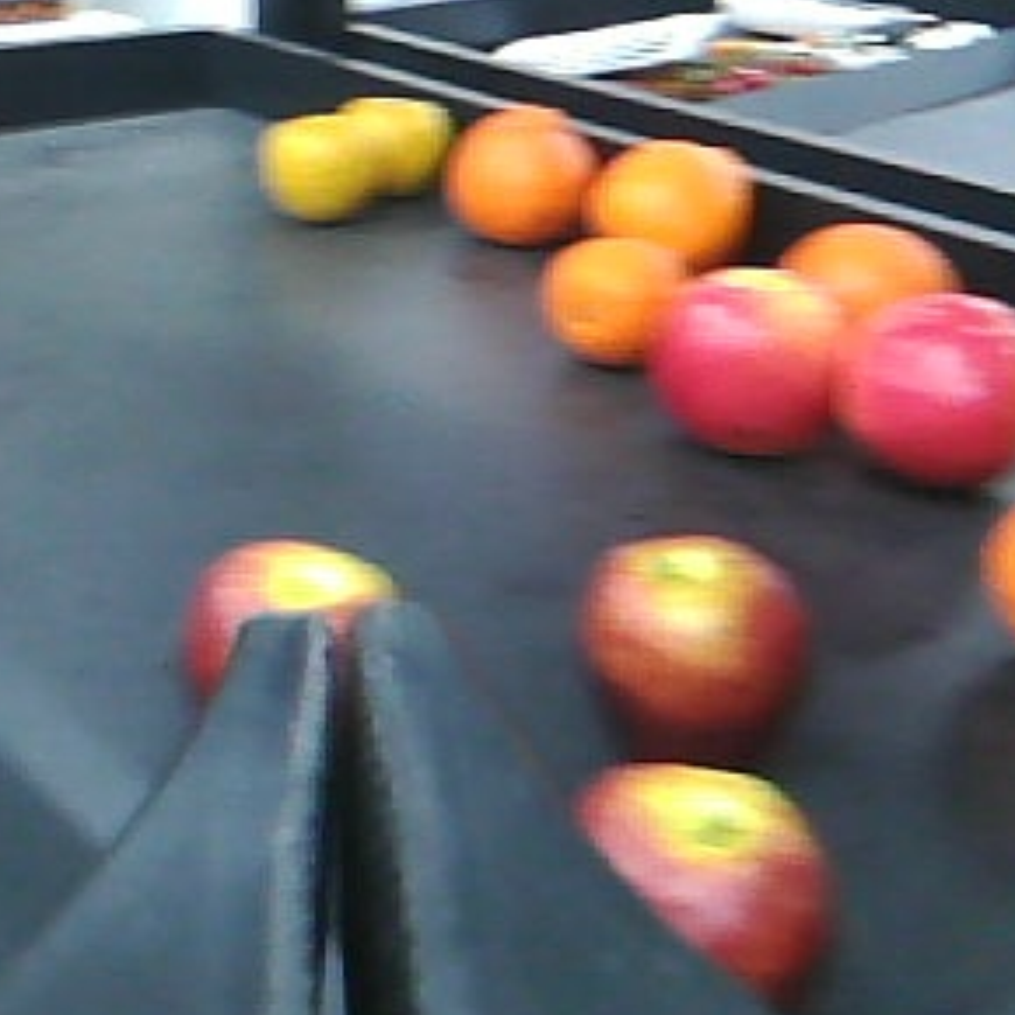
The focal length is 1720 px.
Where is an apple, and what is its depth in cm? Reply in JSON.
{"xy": [712, 848], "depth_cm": 44.7}
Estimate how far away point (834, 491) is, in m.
0.831
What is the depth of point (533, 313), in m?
1.065
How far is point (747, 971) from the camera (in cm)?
43.1
